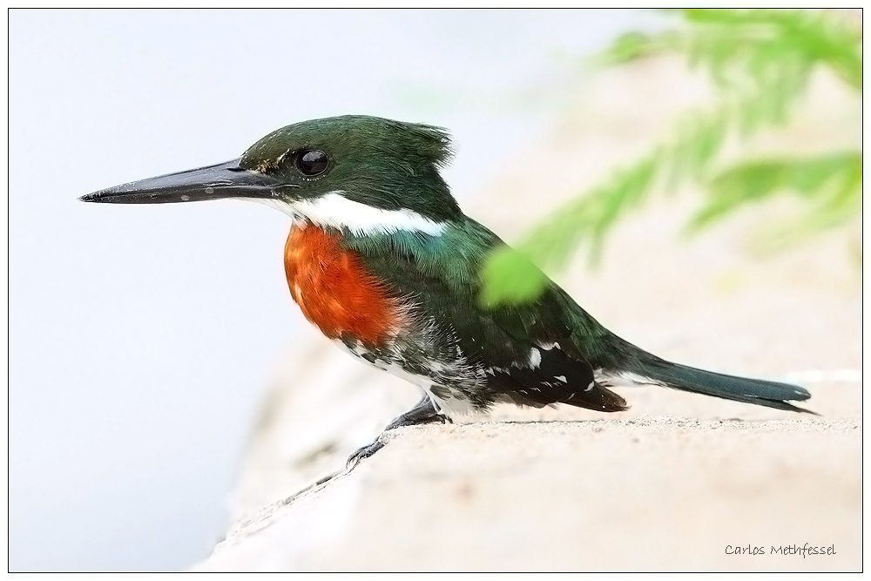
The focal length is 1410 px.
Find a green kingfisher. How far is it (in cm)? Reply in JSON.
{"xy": [426, 278], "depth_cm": 35.1}
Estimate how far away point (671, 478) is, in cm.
29.8
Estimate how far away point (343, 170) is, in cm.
35.8
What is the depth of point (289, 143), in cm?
35.6
